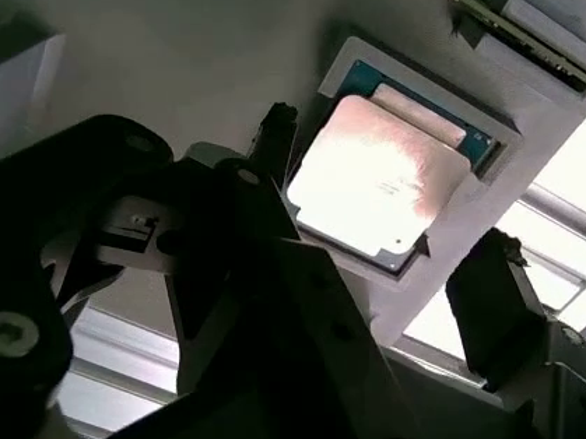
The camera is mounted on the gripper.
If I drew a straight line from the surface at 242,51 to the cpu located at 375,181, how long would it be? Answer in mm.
They're about 52 mm apart.
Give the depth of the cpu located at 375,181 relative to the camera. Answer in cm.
Its depth is about 15.8 cm.
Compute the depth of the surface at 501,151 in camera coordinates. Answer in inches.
6.0 in or so.
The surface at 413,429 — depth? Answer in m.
0.067 m.
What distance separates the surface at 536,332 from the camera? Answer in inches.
Somewhere near 4.5 in.
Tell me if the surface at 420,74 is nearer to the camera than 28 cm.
Yes
